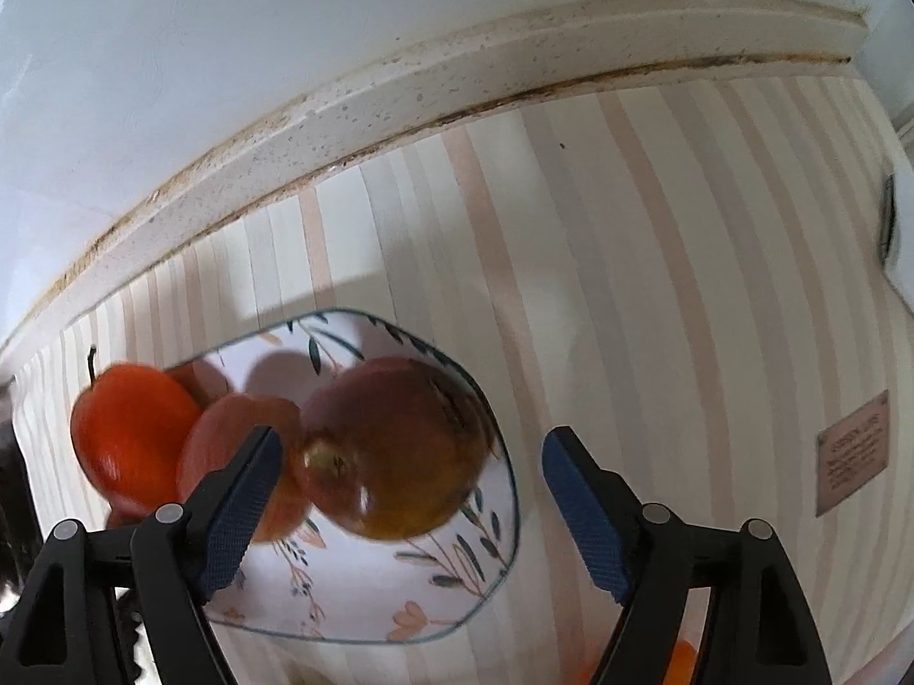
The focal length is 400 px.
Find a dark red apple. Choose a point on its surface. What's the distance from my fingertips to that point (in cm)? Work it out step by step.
Where the fingertips would meet: pixel (413, 435), depth ≈ 12.9 cm
Dark red apple: pixel (398, 449), depth ≈ 11.3 cm
Forward = object depth - fingertip depth = 11.3 - 12.9 = -1.6 cm
Right of the fingertips ≈ -0.4 cm
Down from the fingertips ≈ 0.0 cm
Total distance = sqrt(forward^2 + right^2 + down^2) = sqrt((-1.6)^2 + (-0.4)^2 + 0.0^2) = 1.6 cm
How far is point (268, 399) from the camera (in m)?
0.154
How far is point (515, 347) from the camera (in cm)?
16.8
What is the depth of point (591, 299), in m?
0.160
